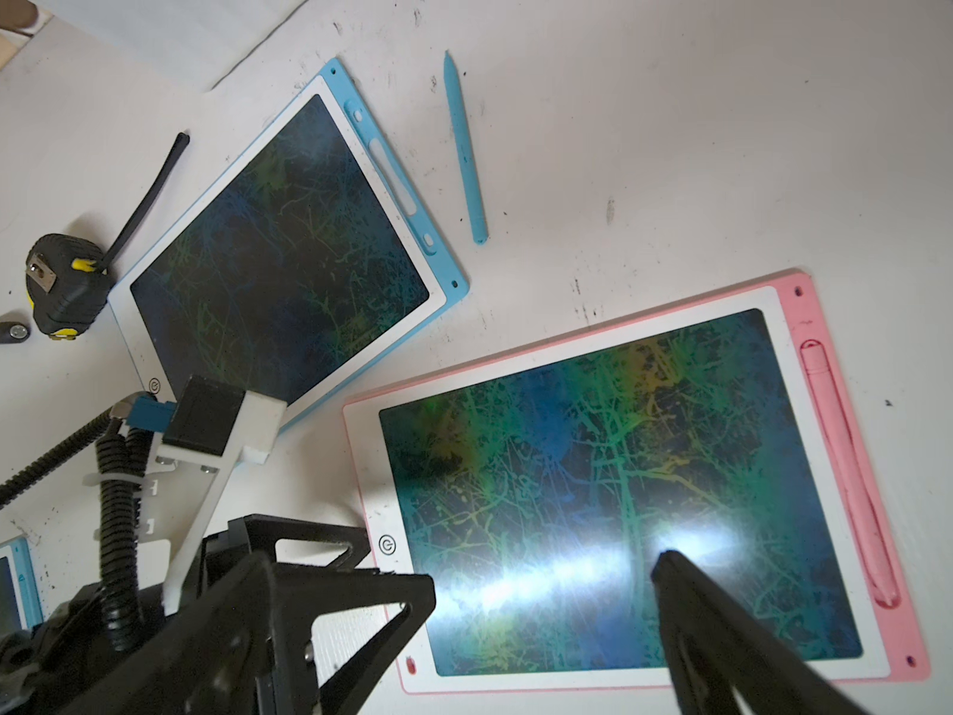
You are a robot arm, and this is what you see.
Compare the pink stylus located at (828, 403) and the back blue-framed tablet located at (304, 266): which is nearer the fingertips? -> the pink stylus
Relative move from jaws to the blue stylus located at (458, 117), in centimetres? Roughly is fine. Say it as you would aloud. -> zero centimetres right, then ten centimetres up, then twenty-three centimetres forward
